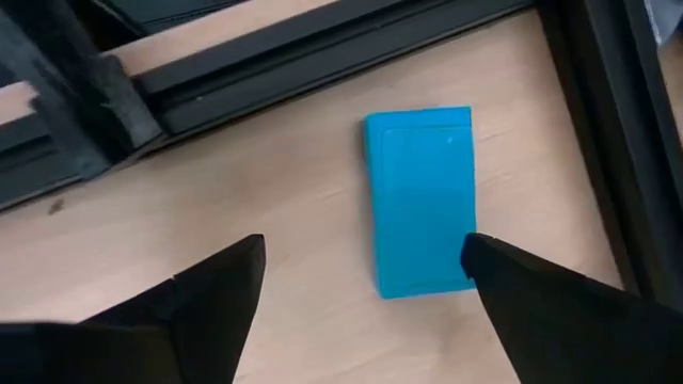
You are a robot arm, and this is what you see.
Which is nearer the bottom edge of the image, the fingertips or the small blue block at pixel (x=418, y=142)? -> The fingertips.
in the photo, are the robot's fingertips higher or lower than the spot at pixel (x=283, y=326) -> Higher.
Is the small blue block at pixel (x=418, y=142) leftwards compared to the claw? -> No.
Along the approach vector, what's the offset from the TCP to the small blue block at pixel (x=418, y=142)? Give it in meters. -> 0.018 m.
